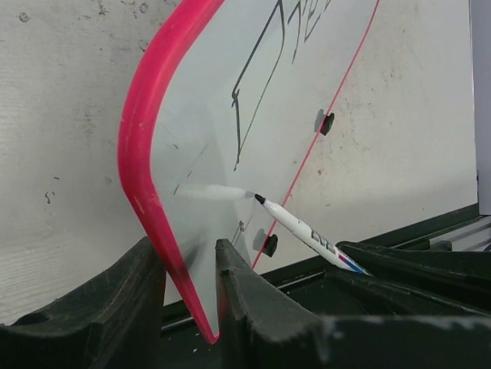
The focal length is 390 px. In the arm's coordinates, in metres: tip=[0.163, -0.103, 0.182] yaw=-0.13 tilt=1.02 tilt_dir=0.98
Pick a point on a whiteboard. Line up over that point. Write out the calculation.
Whiteboard: pixel (252, 51)
Where the gripper would land: (187, 245)
Offset right in the image: about 0.001 m
Offset up in the image: about 0.063 m
Image right, in the arm's axes = (cos(yaw), sin(yaw)) = (cos(-0.13), sin(-0.13)) = (0.992, -0.130)
Image up, in the arm's axes = (-sin(yaw), cos(yaw)) = (0.130, 0.992)
Move = offset right * image right + offset up * image up = 0.001 * (0.992, -0.130) + 0.063 * (0.130, 0.992) = (0.009, 0.062) m
New position = tip + move = (0.163, -0.103) + (0.009, 0.062) = (0.172, -0.041) m
Distance to move = sqrt(0.009^2 + 0.062^2) = 0.063 m
Lined up before the move (within 0.02 m)? 0.063 >= 0.02, so no
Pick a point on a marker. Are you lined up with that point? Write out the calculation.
Marker: pixel (334, 252)
Where the gripper would land: (187, 245)
Offset right in the image: about 0.128 m
Offset up in the image: about -0.018 m
Image right, in the arm's axes = (cos(yaw), sin(yaw)) = (cos(-0.13), sin(-0.13)) = (0.992, -0.130)
Image up, in the arm's axes = (-sin(yaw), cos(yaw)) = (0.130, 0.992)
Move = offset right * image right + offset up * image up = 0.128 * (0.992, -0.130) + (-0.018) * (0.130, 0.992) = (0.125, -0.034) m
New position = tip + move = (0.163, -0.103) + (0.125, -0.034) = (0.288, -0.137) m
Distance to move = sqrt(0.125^2 + (-0.034)^2) = 0.130 m
Lined up (within 0.02 m)? 0.130 >= 0.02, so no
